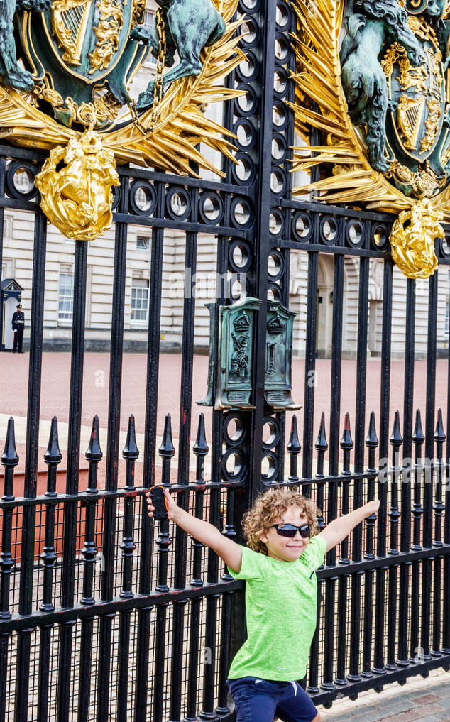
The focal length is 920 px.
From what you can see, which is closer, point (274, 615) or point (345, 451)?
point (274, 615)

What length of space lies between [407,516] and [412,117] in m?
2.27

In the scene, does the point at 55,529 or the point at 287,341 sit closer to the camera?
the point at 55,529

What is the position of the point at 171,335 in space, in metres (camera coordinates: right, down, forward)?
(-1.52, -0.73, 26.03)

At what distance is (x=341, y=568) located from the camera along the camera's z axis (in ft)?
16.0

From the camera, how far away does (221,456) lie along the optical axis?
4.38 meters

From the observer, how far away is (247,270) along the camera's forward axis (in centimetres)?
446

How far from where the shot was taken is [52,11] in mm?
3492

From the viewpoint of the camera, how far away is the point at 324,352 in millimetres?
30367

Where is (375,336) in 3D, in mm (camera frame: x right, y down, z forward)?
(4720, -762, 28919)

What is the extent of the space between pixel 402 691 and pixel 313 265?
8.28 feet

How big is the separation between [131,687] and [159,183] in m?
2.67

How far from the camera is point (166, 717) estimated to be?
4.39 metres

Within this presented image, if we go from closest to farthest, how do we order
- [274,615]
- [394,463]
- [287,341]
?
1. [274,615]
2. [287,341]
3. [394,463]

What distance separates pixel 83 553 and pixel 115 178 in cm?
155

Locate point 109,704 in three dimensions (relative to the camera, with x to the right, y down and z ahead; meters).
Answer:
(-0.50, 1.47, 4.01)

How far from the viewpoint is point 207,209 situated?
4.40 m

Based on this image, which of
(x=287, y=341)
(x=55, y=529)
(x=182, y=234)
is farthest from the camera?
(x=182, y=234)

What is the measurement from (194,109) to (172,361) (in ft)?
65.9

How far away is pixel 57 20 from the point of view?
3.50 m

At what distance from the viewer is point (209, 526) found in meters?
3.16

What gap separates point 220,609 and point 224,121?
7.63ft

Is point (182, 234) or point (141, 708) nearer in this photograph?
point (141, 708)
